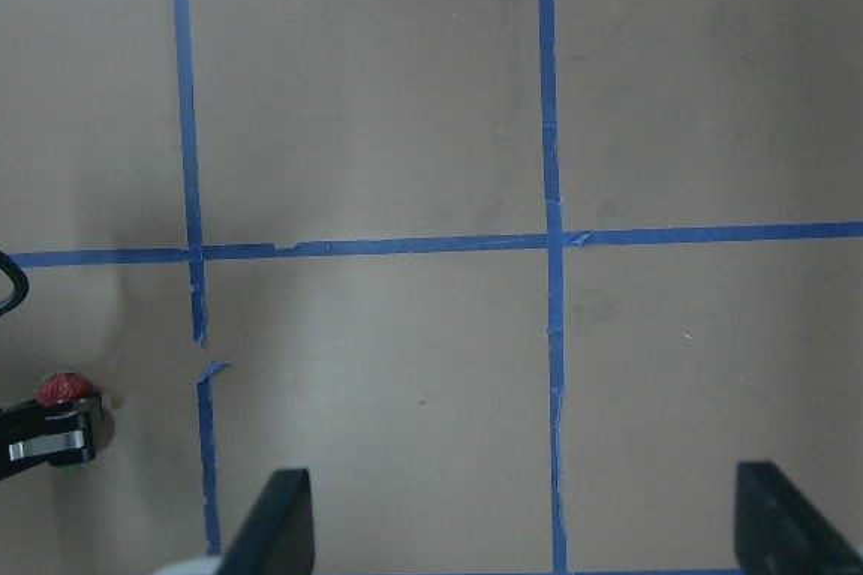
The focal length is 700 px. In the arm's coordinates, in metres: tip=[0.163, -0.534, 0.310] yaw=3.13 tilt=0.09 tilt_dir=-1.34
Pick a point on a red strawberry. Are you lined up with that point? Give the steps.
Red strawberry: at (63, 387)
Going straight down, the gripper lands at: (500, 310)
Offset right in the image ≈ -0.290 m
Offset up in the image ≈ -0.042 m
Image right, in the arm's axes = (cos(yaw), sin(yaw)) = (cos(3.13), sin(3.13)) = (-1.000, 0.012)
Image up, in the arm's axes = (-sin(yaw), cos(yaw)) = (-0.012, -1.000)
Move = offset right × image right + offset up × image up = -0.290 × (-1.000, 0.012) + (-0.042) × (-0.012, -1.000) = (0.291, 0.039) m
New position = tip + move = (0.163, -0.534) + (0.291, 0.039) = (0.454, -0.495) m
Distance to move = √(0.291² + 0.039²) = 0.294 m
Lined up (within 0.02 m)? 0.294 ≥ 0.02, so no
